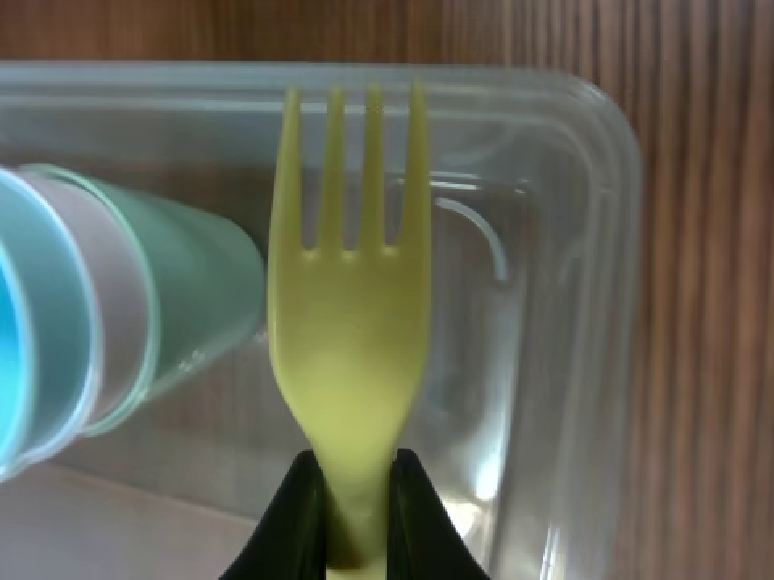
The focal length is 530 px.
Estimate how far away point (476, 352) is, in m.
0.200
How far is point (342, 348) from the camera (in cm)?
8.4
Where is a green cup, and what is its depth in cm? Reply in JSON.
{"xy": [195, 250], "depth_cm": 16.8}
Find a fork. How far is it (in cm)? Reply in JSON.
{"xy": [347, 295], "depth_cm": 8.5}
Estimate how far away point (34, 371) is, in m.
0.109
